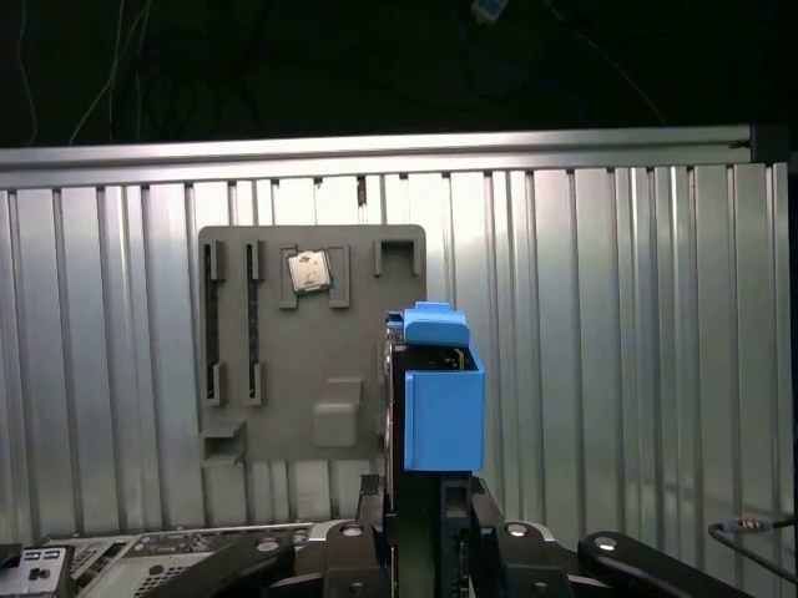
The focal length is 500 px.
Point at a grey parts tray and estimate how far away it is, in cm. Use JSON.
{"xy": [292, 391], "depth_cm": 45.6}
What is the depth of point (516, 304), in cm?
47.3
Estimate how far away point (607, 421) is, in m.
0.48
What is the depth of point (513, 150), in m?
0.47
